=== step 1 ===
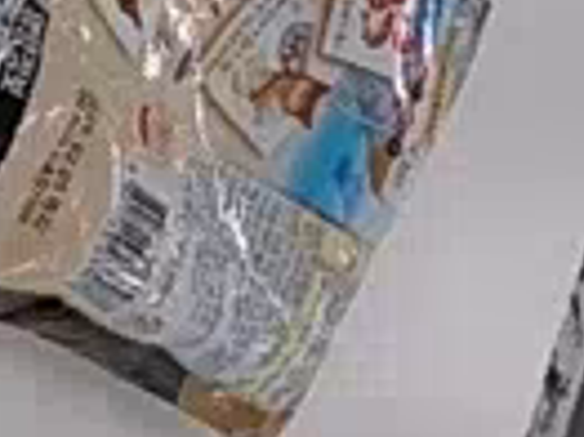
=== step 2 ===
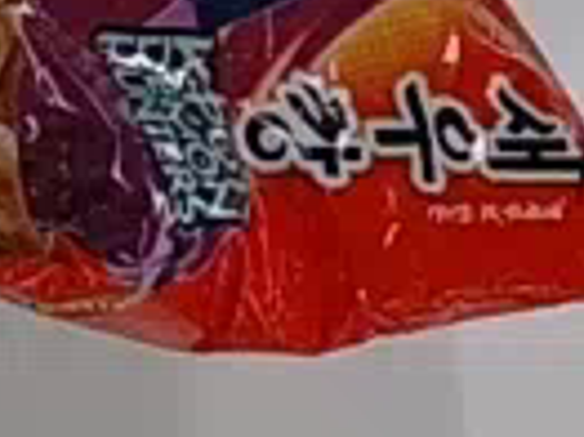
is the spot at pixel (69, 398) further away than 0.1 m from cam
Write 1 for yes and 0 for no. 1
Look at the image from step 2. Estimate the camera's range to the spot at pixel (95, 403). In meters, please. 0.290 m
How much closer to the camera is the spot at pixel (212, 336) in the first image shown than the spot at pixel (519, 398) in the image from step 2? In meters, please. 0.161 m
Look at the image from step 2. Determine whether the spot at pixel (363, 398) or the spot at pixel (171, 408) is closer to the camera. the spot at pixel (171, 408)
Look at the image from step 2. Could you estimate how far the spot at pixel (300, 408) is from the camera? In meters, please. 0.342 m
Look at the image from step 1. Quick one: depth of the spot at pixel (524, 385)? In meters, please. 0.535 m
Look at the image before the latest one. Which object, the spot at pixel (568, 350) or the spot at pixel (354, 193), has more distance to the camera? the spot at pixel (568, 350)
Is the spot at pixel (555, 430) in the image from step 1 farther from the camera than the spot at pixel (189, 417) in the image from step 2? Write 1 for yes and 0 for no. 1
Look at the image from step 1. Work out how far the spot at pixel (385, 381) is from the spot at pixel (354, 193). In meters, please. 0.147 m
